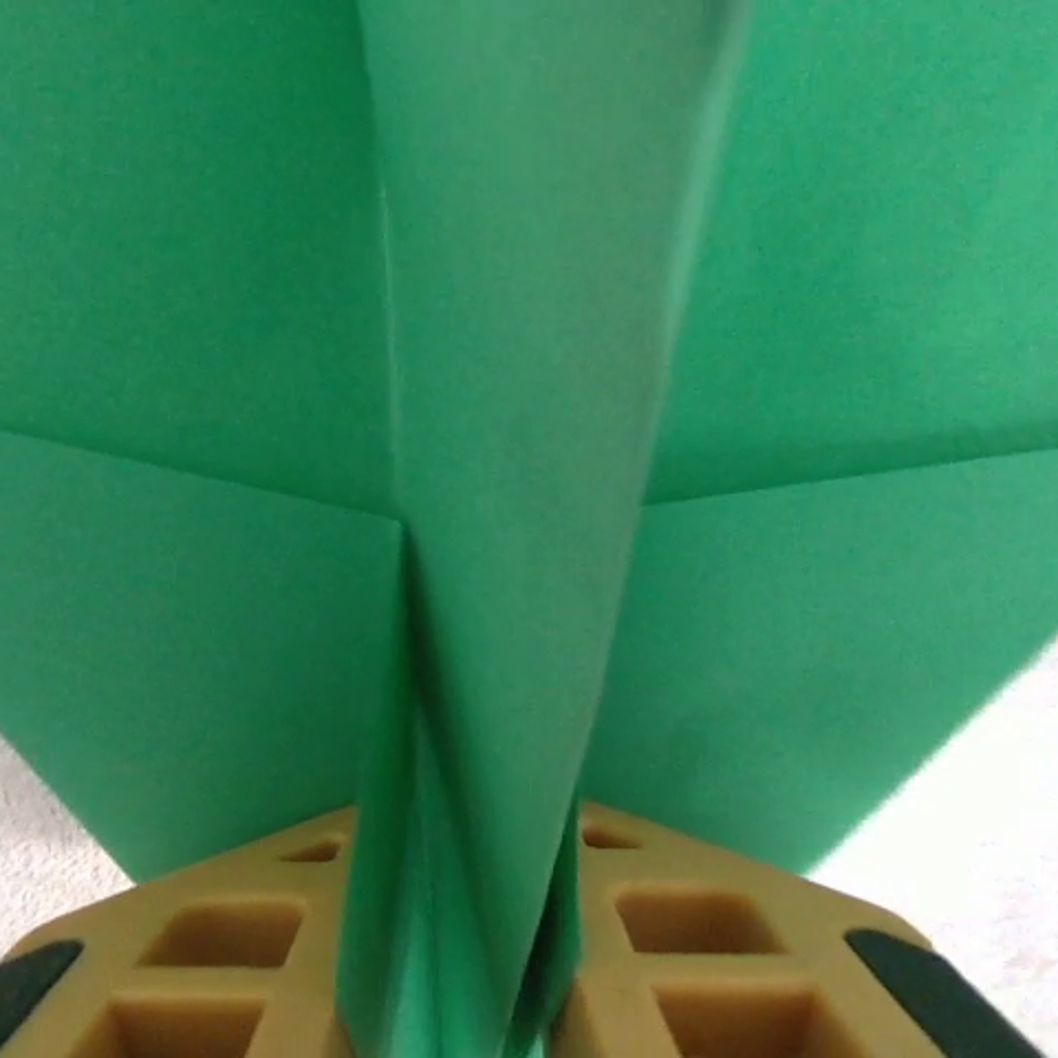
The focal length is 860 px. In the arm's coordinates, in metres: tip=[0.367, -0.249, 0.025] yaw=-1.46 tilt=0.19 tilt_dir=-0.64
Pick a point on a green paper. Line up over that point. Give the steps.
Green paper: pixel (816, 629)
Spot straight below the gripper: (454, 837)
Offset right in the image: about 0.041 m
Offset up in the image: about 0.022 m
Image right, in the arm's axes = (cos(yaw), sin(yaw)) = (cos(-1.46), sin(-1.46)) = (0.111, -0.994)
Image up, in the arm's axes = (-sin(yaw), cos(yaw)) = (0.994, 0.111)
Move = offset right * image right + offset up * image up = 0.041 * (0.111, -0.994) + 0.022 * (0.994, 0.111) = (0.026, -0.038) m
New position = tip + move = (0.367, -0.249) + (0.026, -0.038) = (0.393, -0.287) m
Distance to move = sqrt(0.026^2 + (-0.038)^2) = 0.046 m
Lined up already (within 0.02 m)? 0.046 >= 0.02, so no
